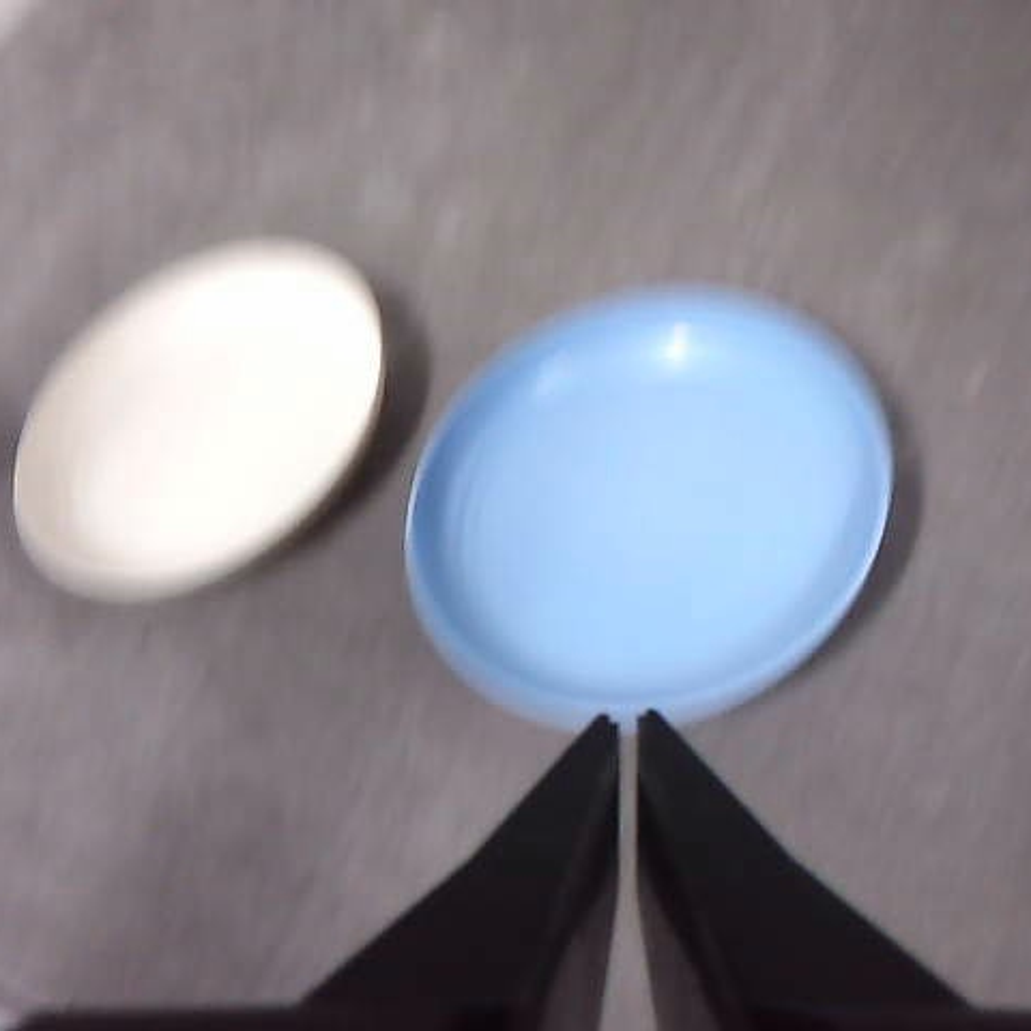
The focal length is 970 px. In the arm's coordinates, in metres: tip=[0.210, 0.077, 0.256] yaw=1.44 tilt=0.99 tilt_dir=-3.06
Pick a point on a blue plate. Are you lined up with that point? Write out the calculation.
Blue plate: pixel (651, 499)
Going straight down, the gripper lands at: (841, 993)
Error right in the image ≈ -0.054 m
Error up in the image ≈ 0.185 m
Image right, in the arm's axes = (cos(yaw), sin(yaw)) = (cos(1.44), sin(1.44)) = (0.130, 0.991)
Image up, in the arm's axes = (-sin(yaw), cos(yaw)) = (-0.991, 0.130)
Move = error right × image right + error up × image up = -0.054 × (0.130, 0.991) + 0.185 × (-0.991, 0.130) = (-0.190, -0.029) m
Target = tip + move = (0.210, 0.077) + (-0.190, -0.029) = (0.020, 0.048) m
Length of the move = √((-0.190)² + (-0.029)²) = 0.192 m
Lined up (within 0.02 m)? 0.192 ≥ 0.02, so no
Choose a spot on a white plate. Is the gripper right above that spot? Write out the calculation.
White plate: pixel (198, 413)
Going straight down, the gripper lands at: (841, 993)
Error right in the image ≈ -0.288 m
Error up in the image ≈ 0.272 m
Image right, in the arm's axes = (cos(yaw), sin(yaw)) = (cos(1.44), sin(1.44)) = (0.130, 0.991)
Image up, in the arm's axes = (-sin(yaw), cos(yaw)) = (-0.991, 0.130)
Move = error right × image right + error up × image up = -0.288 × (0.130, 0.991) + 0.272 × (-0.991, 0.130) = (-0.307, -0.250) m
Target = tip + move = (0.210, 0.077) + (-0.307, -0.250) = (-0.097, -0.173) m
Length of the move = √((-0.307)² + (-0.250)²) = 0.396 m
Lined up (within 0.02 m)? 0.396 ≥ 0.02, so no
